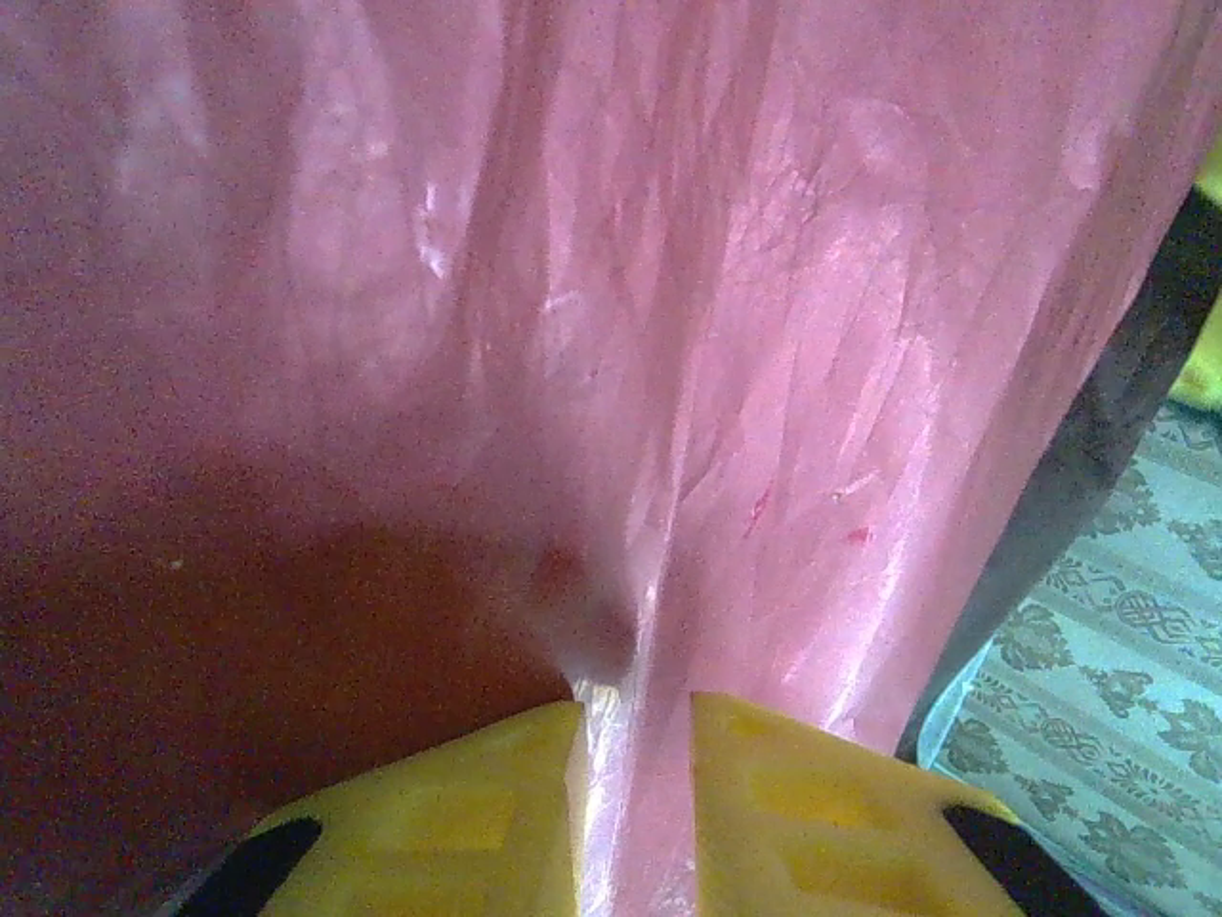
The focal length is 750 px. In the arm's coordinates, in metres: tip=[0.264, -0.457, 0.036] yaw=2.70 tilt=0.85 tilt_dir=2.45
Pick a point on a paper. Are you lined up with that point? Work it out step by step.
Paper: at (764, 289)
Where the gripper would land, going straight down: (585, 696)
Gap right in the picture ~ 0.039 m
Gap up in the picture ~ 0.043 m
Picture right, in the arm's axes = (cos(yaw), sin(yaw)) = (cos(2.70), sin(2.70)) = (-0.904, 0.427)
Picture up, in the arm's axes = (-sin(yaw), cos(yaw)) = (-0.427, -0.904)
Move = gap right * picture right + gap up * picture up = 0.039 * (-0.904, 0.427) + 0.043 * (-0.427, -0.904) = (-0.054, -0.022) m
Goal = tip + move = (0.264, -0.457) + (-0.054, -0.022) = (0.210, -0.479) m
Length of the move = sqrt((-0.054)**2 + (-0.022)**2) = 0.058 m
Lined up (within 0.02 m)? 0.058 >= 0.02, so no
